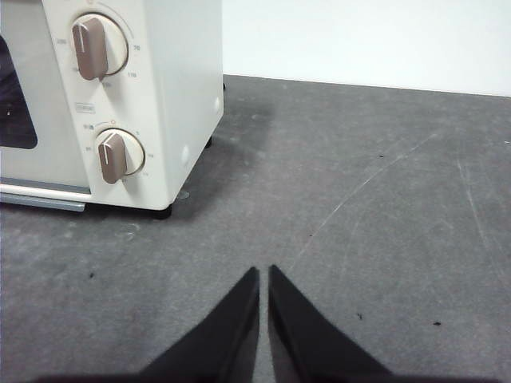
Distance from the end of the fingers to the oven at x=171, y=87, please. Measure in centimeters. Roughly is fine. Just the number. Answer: 18
